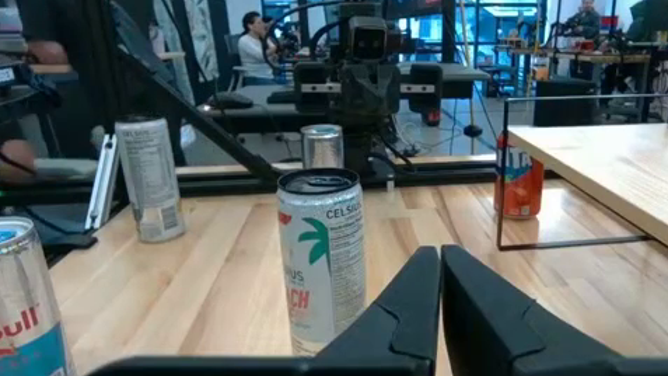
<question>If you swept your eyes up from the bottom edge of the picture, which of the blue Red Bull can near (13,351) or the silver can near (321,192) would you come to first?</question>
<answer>the blue Red Bull can</answer>
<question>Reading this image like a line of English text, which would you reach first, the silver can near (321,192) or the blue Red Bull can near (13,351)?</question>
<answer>the blue Red Bull can</answer>
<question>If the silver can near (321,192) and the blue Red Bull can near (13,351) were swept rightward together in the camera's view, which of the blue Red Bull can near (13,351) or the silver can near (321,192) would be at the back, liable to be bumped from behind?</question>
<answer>the blue Red Bull can</answer>
